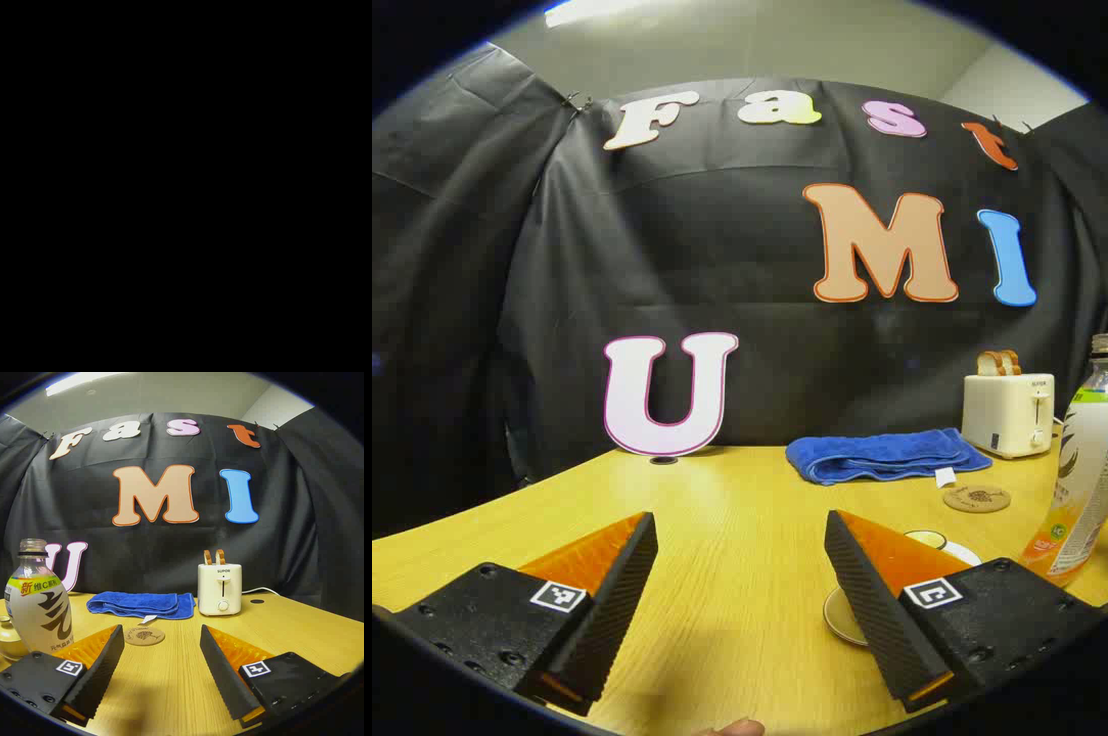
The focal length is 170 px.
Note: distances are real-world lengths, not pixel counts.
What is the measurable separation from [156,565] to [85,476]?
0.652m

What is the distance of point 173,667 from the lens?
0.200 meters

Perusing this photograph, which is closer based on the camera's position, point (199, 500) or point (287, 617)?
point (287, 617)

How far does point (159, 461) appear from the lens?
665 millimetres

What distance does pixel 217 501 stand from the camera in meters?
0.659

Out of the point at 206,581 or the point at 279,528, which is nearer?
the point at 206,581

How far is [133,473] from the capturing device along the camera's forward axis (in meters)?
0.656

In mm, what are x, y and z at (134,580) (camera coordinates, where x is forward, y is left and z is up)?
(685, 211, -134)

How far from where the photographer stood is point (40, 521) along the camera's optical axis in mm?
637

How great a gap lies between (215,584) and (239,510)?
0.417 metres

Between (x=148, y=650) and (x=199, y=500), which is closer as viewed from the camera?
(x=148, y=650)

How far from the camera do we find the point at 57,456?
627 mm

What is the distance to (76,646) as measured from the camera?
0.272 feet

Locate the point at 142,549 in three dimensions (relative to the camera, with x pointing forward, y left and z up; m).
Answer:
(0.673, 0.169, 0.024)

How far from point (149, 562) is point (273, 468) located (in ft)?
2.769

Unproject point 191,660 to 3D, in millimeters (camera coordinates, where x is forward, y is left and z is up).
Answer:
(219, -22, -206)

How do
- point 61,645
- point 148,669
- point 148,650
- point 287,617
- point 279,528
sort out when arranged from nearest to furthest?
point 61,645 < point 148,669 < point 148,650 < point 287,617 < point 279,528

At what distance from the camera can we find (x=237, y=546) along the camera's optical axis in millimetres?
662

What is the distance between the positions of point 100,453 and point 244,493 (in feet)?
2.596

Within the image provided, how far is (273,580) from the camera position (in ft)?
2.177

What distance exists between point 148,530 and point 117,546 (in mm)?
159

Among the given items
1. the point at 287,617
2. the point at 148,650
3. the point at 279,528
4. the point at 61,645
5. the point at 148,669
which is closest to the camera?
the point at 61,645

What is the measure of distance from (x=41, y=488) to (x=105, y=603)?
91.8 cm
